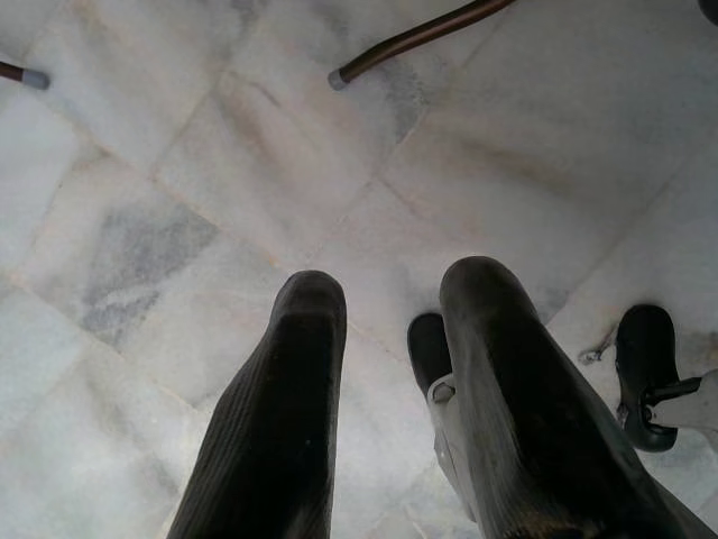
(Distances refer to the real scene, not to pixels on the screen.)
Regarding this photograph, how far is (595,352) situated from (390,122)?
43.3 cm

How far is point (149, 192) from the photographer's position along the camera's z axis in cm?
68.6

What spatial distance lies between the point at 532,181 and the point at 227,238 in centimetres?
44.7

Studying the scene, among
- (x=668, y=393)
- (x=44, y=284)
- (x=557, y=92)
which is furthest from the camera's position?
(x=44, y=284)

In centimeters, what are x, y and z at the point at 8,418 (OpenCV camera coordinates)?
(-56.0, 23.2, 71.5)

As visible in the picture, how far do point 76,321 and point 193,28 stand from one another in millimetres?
480

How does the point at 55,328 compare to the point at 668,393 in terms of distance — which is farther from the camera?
the point at 55,328

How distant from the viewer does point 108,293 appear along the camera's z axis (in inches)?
27.36

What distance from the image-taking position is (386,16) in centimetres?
65.4

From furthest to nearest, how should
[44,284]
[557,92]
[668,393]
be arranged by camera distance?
1. [44,284]
2. [557,92]
3. [668,393]

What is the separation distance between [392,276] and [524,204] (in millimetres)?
212

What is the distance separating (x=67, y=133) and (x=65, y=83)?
0.250 feet

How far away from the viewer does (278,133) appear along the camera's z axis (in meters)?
0.668

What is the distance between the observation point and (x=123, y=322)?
69.4cm

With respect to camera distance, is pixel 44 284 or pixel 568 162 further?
pixel 44 284

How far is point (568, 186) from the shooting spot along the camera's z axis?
2.089 ft

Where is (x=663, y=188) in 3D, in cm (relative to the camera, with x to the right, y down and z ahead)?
(41.3, -11.4, 62.7)

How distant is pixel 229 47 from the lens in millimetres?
674

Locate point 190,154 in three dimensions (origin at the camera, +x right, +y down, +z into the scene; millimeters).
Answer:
(-259, -173, 680)

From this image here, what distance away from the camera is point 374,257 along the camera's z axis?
659 millimetres

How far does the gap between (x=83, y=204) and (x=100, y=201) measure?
28mm

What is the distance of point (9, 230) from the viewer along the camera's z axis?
2.318ft

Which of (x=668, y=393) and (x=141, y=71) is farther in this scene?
(x=141, y=71)
